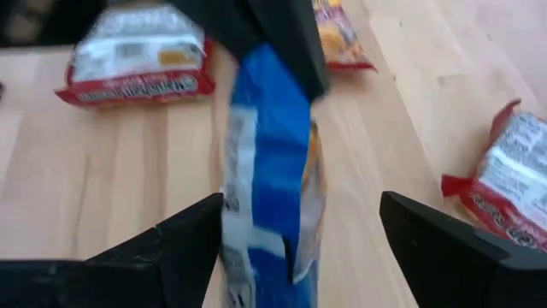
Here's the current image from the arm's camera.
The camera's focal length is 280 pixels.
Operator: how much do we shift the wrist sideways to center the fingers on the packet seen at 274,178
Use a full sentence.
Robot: Taken left-right from the claw, the packet seen at 274,178 is located 1.1 cm to the left.
